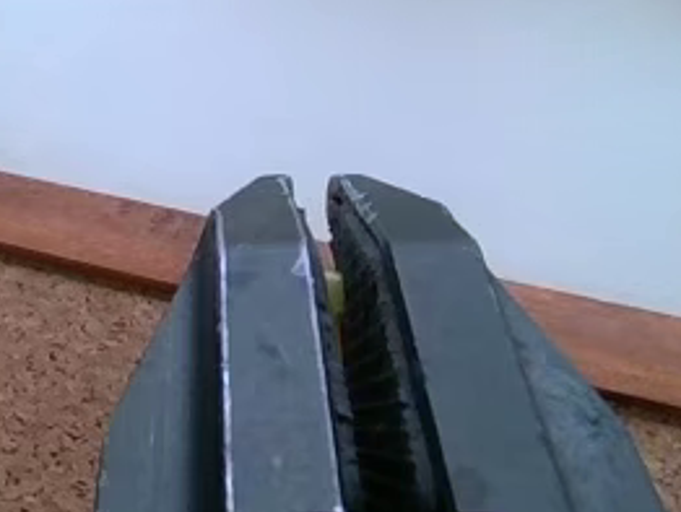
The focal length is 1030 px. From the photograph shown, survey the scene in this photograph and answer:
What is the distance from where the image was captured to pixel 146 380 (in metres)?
0.073

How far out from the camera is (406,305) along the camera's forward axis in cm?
7.6

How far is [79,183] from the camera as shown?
8.11 inches

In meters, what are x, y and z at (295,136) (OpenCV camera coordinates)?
(-0.010, -0.026, 0.220)

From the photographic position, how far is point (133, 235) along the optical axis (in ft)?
0.613

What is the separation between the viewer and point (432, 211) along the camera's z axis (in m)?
0.089

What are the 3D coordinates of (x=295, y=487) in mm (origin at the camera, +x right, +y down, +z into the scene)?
(-3, 14, 63)

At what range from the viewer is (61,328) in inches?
6.89

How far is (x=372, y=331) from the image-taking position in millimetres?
77

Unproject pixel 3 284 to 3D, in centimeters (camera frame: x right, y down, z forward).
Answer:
(-6.1, 0.6, 18.1)

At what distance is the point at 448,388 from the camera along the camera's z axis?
69 millimetres

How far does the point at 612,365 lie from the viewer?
0.173 metres
